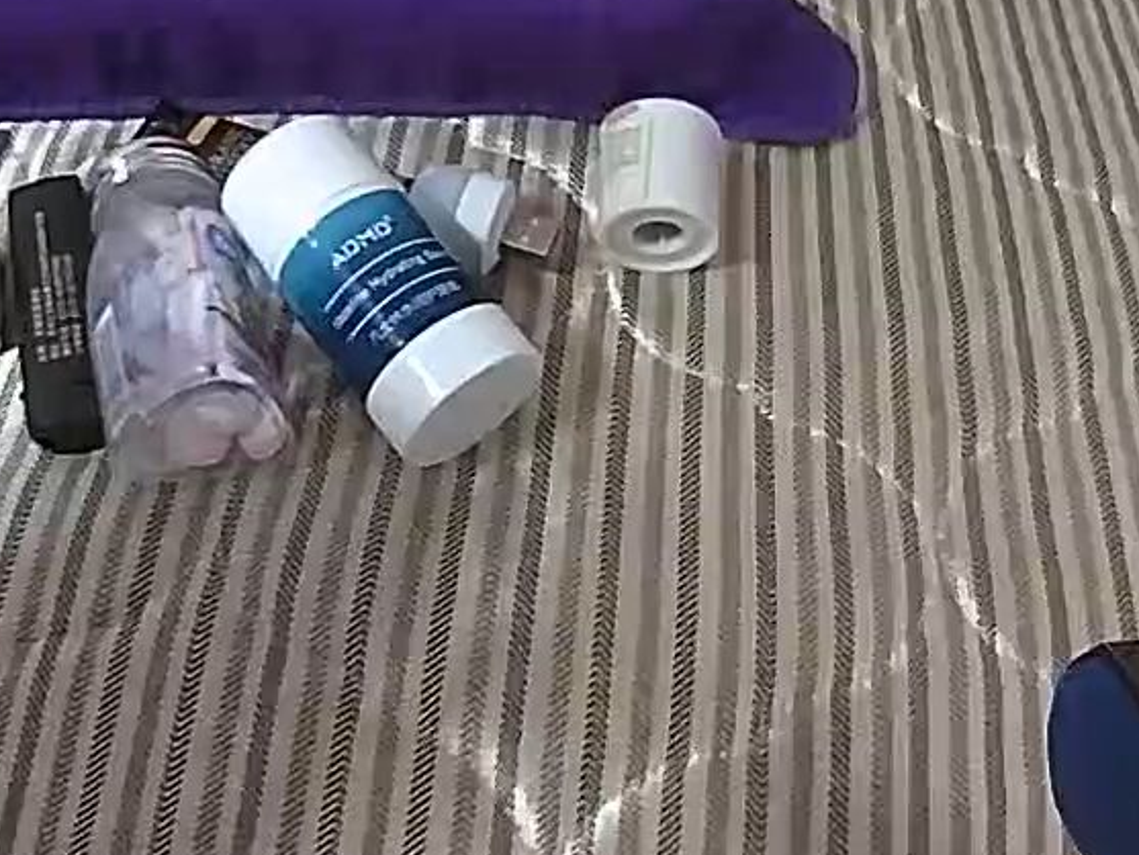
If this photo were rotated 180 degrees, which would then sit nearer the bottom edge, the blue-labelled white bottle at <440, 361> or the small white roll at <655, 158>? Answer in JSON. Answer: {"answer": "the small white roll"}
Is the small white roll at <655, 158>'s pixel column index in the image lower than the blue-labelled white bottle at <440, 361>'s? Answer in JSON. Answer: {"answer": "no"}
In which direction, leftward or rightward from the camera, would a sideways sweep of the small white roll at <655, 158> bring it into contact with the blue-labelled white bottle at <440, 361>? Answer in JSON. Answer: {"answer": "leftward"}
